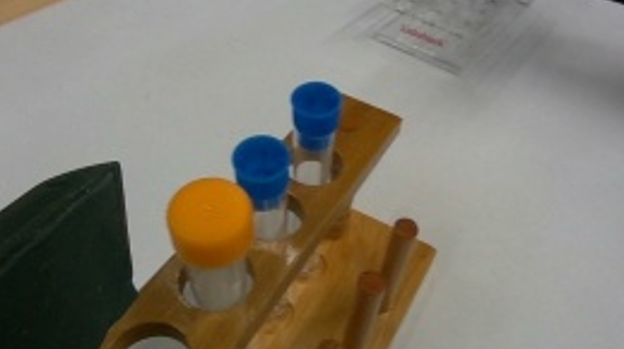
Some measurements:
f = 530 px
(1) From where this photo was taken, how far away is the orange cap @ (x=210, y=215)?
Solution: Somewhere near 0.126m.
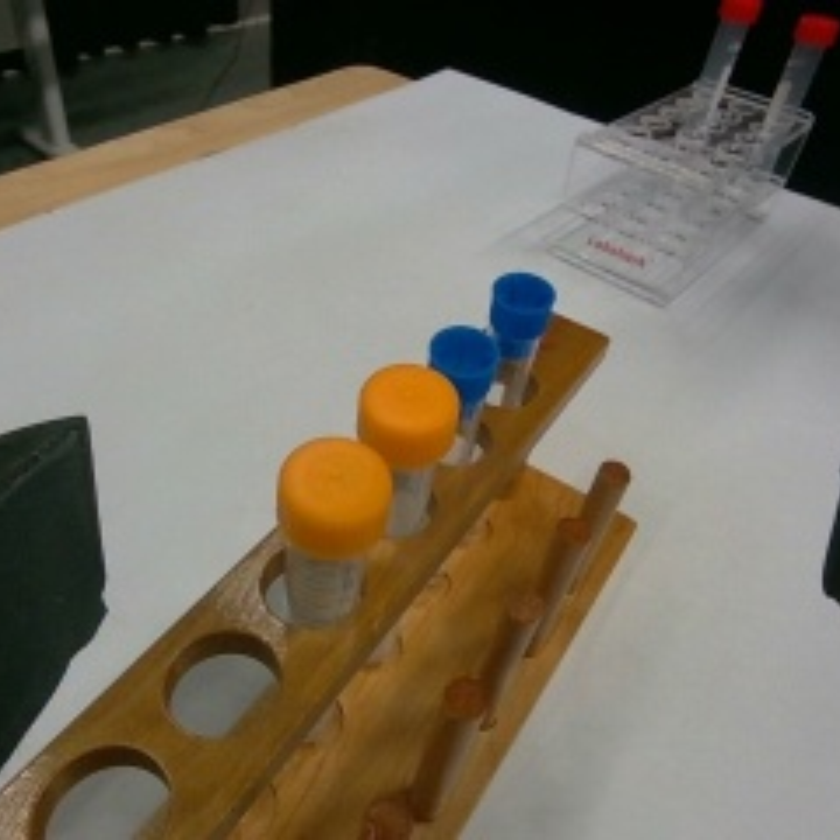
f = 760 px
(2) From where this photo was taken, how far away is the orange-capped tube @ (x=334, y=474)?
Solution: Somewhere near 0.138m.
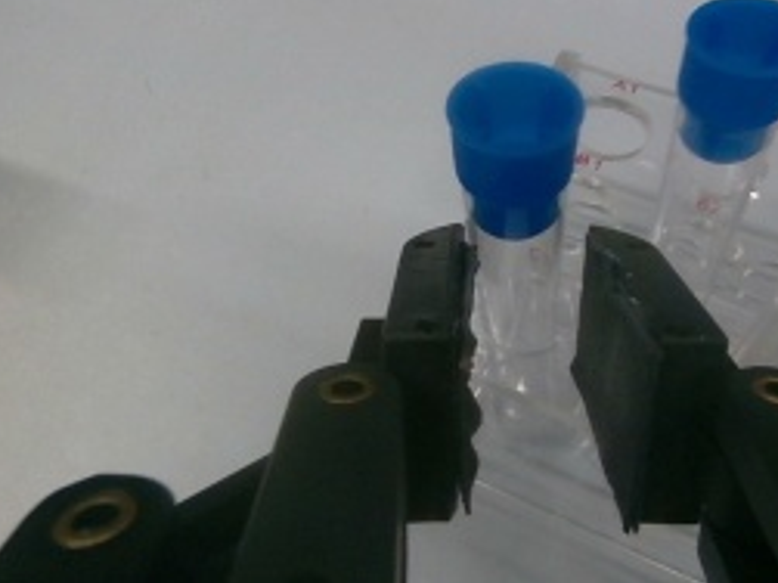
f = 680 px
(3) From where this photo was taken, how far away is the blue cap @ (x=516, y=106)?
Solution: Somewhere near 0.072m.
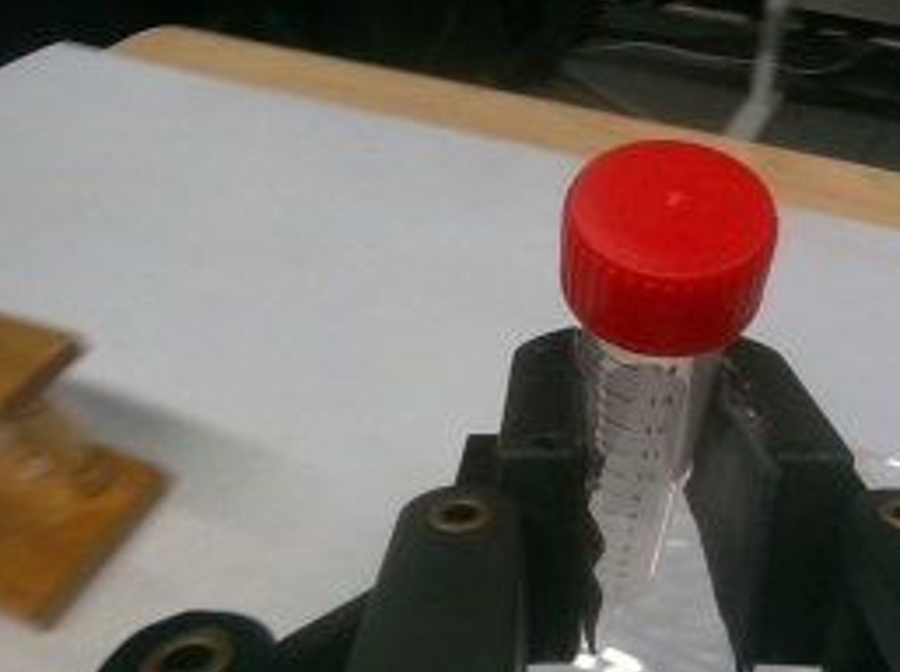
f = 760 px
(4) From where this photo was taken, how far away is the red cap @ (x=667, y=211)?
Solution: Somewhere near 0.065m.
